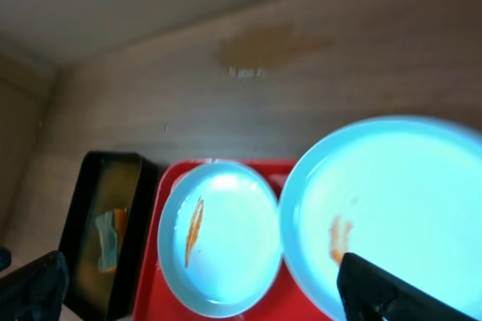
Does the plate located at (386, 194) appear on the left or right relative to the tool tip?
right

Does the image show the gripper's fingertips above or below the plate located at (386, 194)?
below

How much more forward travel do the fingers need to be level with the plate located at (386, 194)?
about 15.4 cm

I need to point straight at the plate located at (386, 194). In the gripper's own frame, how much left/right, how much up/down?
right by 16.7 cm / down by 6.7 cm

